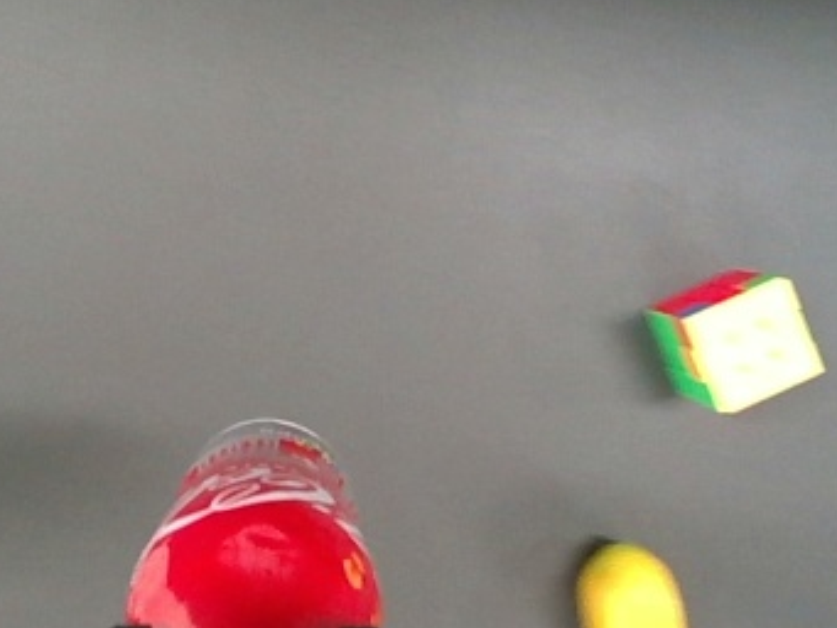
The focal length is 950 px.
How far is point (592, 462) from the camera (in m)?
0.56
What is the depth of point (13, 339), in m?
0.54
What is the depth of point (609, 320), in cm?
54.4
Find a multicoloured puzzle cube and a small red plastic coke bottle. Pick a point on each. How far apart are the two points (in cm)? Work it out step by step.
Multicoloured puzzle cube: pixel (735, 342), depth ≈ 49.3 cm
Small red plastic coke bottle: pixel (256, 572), depth ≈ 16.2 cm
Gap across the image ≈ 24.2 cm
Depth gap = 49.3 − 16.2 = 33.1 cm
Straight-line distance = √(gap across the image² + depth gap²) = √(24.2² + 33.1²) = 41.0 cm
